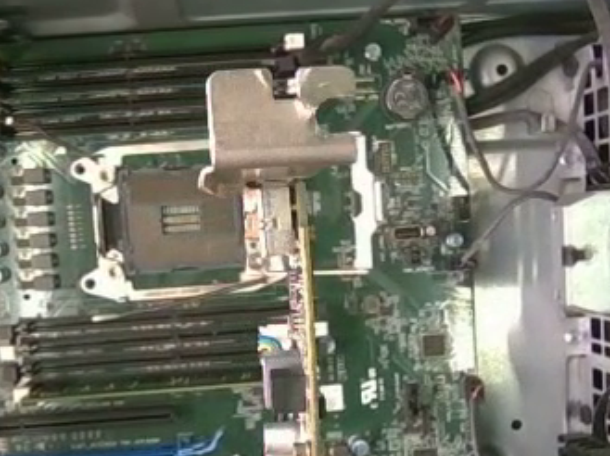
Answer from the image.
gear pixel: Not in view
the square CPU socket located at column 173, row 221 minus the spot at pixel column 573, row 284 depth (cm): 5.9
